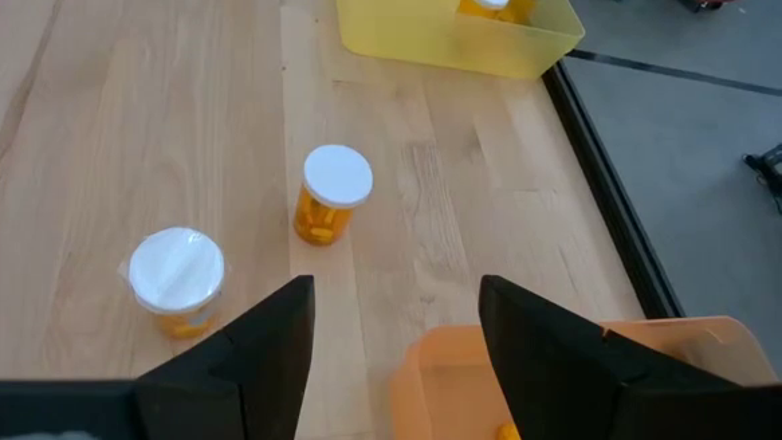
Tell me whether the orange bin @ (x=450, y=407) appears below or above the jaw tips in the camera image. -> Below
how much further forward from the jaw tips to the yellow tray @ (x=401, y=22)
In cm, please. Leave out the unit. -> 34.9
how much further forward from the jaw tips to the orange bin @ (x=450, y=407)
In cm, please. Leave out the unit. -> 12.5
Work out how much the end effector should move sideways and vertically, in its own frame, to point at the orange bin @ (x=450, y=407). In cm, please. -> 5.2 right / 15.9 down
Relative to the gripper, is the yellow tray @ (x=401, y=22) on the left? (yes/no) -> No
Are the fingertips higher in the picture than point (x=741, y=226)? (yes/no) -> No
